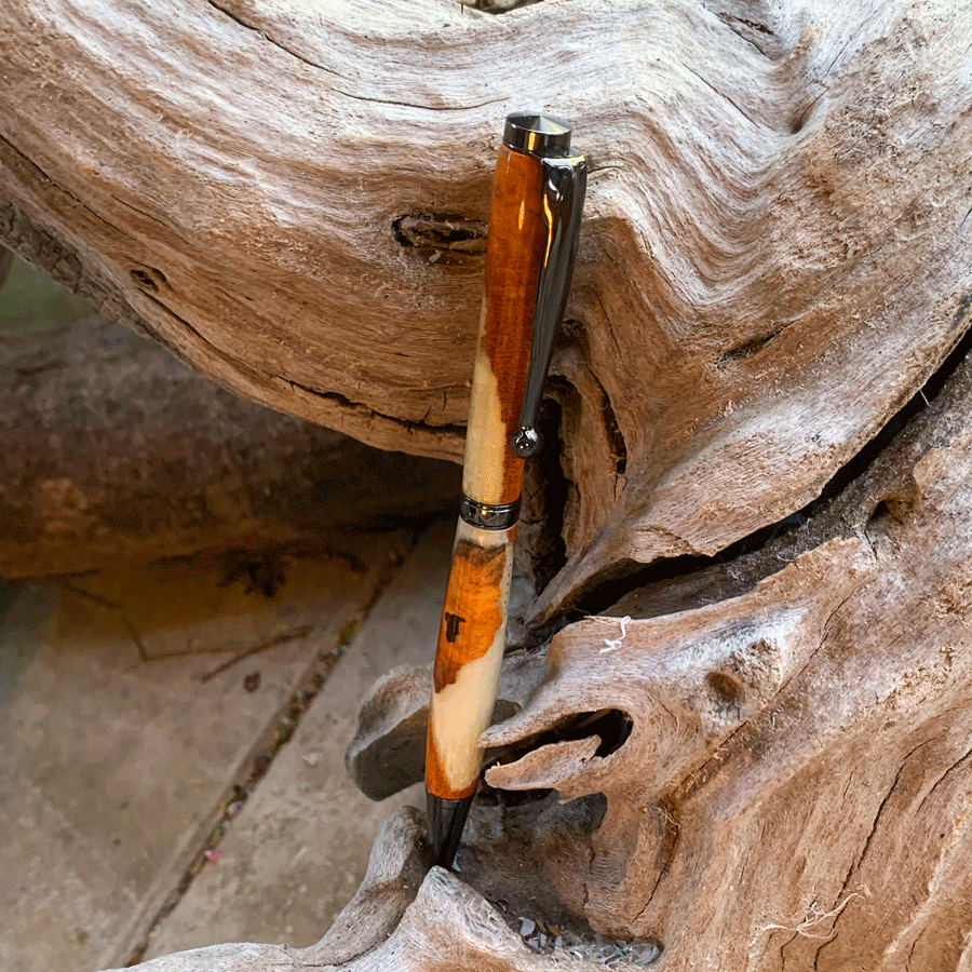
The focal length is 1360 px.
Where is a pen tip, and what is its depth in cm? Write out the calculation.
Location: (445, 826)
Edge pixels: (443, 866), (447, 800)
Size in the image = √((447 − 443)² + (866 − 800)²) = 66 px
True size ≈ 1.2 cm
Distance = focal length × true size / size in the image = 1360 × 1.2 / 66 = 24.7 cm
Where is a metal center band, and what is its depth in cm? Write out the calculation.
Location: (489, 514)
Edge pixels: (459, 510), (518, 517)
Size in the image = √((518 − 459)² + (517 − 510)²) = 59 px
True size ≈ 1.0 cm
Distance = focal length × true size / size in the image = 1360 × 1.0 / 59 = 23.1 cm
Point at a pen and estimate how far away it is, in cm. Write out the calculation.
Location: (501, 448)
Edge pixels: (442, 864), (550, 119)
Size in the image = √((550 − 442)² + (864 − 119)²) = 753 px
True size ≈ 12.5 cm
Distance = focal length × true size / size in the image = 1360 × 12.5 / 753 = 22.6 cm
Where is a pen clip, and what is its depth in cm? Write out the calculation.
Location: (551, 283)
Edge pixels: (525, 458), (570, 156)
Size in the image = √((570 − 525)² + (458 − 156)²) = 305 px
True size ≈ 4.8 cm
Distance = focal length × true size / size in the image = 1360 × 4.8 / 305 = 21.4 cm
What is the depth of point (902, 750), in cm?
22.5
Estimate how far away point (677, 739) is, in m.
0.220
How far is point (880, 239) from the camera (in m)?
0.217
